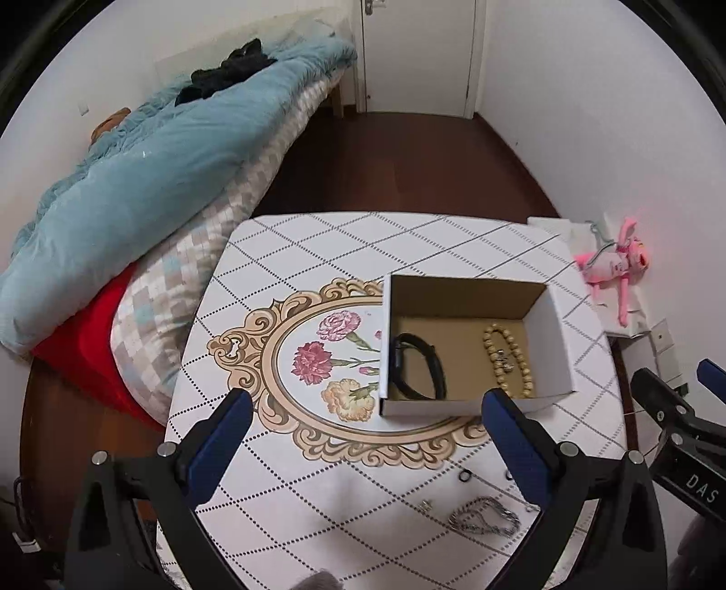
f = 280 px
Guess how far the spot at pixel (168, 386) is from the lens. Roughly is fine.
Its depth is about 29 centimetres.
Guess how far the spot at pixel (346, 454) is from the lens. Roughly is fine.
Its depth is about 23 centimetres.
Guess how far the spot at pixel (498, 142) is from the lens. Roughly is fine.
Its depth is about 144 centimetres.
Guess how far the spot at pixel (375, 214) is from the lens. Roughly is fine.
Its depth is about 41 centimetres.
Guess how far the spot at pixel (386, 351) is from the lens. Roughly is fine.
Its depth is about 21 centimetres.
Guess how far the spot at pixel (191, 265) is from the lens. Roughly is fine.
Its depth is about 37 centimetres.
